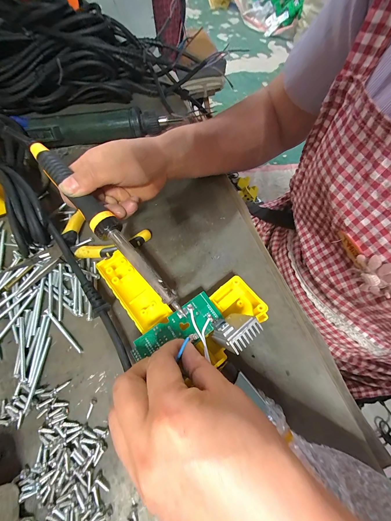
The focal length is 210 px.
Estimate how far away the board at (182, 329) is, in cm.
18.6
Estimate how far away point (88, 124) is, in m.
0.31
